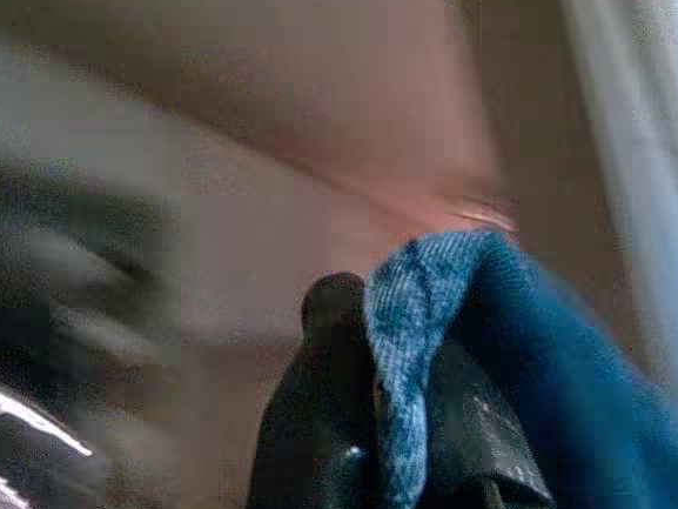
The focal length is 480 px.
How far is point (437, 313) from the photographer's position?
65mm

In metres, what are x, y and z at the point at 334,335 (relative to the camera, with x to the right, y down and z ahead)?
(-0.001, 0.011, 0.066)

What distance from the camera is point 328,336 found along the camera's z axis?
0.217ft

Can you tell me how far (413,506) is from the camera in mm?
55

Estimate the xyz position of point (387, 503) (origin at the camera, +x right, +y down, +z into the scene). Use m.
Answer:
(0.006, 0.029, 0.055)

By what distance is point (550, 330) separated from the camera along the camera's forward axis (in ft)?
0.27

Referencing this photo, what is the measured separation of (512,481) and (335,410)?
22 millimetres

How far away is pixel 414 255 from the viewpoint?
69mm

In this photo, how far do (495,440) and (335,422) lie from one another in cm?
1.9

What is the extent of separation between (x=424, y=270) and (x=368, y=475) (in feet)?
0.09

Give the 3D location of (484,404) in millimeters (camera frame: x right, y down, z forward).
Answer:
(18, 19, 60)

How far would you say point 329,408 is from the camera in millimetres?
58

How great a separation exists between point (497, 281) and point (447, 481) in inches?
1.32

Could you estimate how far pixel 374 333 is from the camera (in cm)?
6.3

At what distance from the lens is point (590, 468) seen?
0.08m

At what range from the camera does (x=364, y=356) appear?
0.06m
